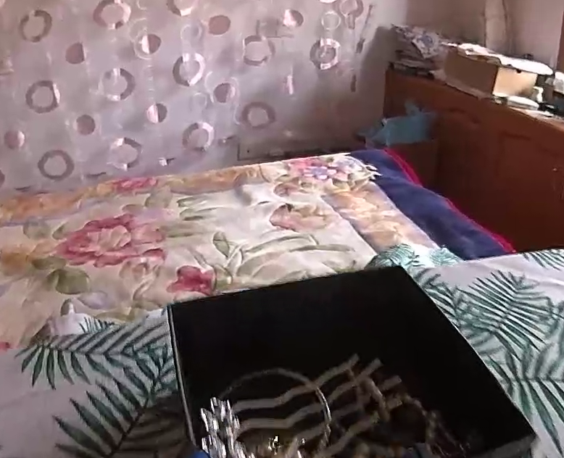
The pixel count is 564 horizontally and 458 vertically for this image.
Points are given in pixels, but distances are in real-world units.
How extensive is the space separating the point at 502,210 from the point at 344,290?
155.4 cm

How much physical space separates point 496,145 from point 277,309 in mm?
1599

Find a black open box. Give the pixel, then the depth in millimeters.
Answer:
(462, 370), 184 millimeters

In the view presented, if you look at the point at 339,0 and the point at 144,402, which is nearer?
the point at 144,402

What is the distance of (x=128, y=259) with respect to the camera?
912 millimetres

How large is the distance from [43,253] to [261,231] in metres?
0.523

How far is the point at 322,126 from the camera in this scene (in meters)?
2.155

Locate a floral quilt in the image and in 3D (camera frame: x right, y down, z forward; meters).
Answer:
[164,240], at (-0.266, 0.020, 0.992)

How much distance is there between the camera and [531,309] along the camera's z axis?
0.300 m

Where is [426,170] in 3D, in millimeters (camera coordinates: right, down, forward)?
(616, -273, 1868)

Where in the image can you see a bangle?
[287, 452]

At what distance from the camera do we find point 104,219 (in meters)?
1.110

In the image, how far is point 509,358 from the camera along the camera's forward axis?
10.02 inches

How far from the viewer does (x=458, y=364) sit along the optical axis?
186 millimetres

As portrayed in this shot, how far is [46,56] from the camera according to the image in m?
1.607

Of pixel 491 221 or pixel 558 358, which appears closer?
pixel 558 358

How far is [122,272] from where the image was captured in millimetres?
865

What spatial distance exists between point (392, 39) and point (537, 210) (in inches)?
46.36

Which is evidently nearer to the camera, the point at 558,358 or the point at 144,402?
the point at 144,402

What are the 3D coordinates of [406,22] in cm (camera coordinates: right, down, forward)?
(59.8, -109.9, 206.7)
